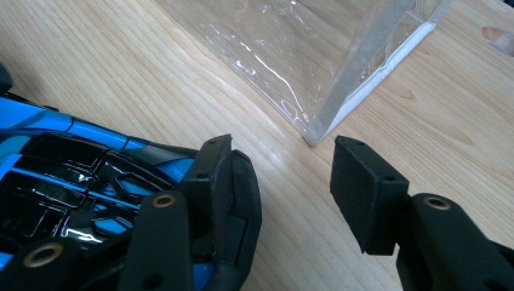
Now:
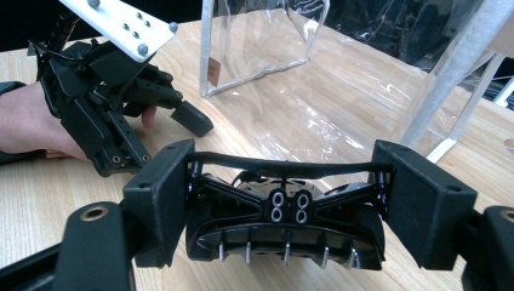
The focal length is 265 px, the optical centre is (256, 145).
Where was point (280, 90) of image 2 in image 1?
out of view
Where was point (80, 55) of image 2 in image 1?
moved
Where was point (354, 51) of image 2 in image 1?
out of view
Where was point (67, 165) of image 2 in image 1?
out of view
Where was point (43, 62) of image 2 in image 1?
moved
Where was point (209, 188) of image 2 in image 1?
moved
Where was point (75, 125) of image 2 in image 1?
out of view
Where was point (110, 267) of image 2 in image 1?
on the gripper
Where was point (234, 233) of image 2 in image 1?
moved
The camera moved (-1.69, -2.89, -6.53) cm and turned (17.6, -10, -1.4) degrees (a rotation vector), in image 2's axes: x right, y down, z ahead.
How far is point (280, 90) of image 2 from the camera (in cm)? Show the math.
Match in image 1: out of view, so can't triangulate
Depth by eye ≈ 36.9 cm
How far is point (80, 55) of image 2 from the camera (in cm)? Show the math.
Match in image 1: it moved, so can't triangulate
Depth by eye ≈ 19.0 cm
